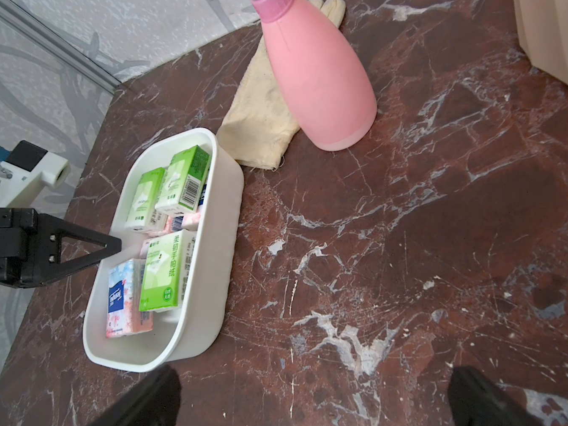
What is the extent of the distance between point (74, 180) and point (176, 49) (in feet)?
1.207

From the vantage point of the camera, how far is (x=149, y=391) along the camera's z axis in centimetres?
8.4

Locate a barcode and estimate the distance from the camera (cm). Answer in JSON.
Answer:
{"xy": [190, 192], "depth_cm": 33.8}

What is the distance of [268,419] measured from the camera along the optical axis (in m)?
0.255

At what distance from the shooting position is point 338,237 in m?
0.275

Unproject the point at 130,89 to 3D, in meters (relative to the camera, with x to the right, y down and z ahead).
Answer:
(-0.336, -0.256, 0.676)

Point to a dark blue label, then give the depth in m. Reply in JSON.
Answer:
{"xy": [118, 301], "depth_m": 0.332}

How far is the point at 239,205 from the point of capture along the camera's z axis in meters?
0.353

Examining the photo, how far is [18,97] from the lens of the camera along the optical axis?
0.642 metres

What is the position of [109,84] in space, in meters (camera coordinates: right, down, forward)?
(-0.424, -0.295, 0.754)

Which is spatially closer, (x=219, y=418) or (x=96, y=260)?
(x=219, y=418)

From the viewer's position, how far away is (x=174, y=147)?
1.257 ft

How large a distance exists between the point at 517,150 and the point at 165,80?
0.609 meters

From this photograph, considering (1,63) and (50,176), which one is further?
(1,63)

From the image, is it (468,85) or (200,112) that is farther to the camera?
(200,112)

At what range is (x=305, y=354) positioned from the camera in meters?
0.255

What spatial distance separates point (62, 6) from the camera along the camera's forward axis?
0.605 m

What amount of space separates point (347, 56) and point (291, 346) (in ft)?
0.827

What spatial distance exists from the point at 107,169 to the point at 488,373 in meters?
0.666
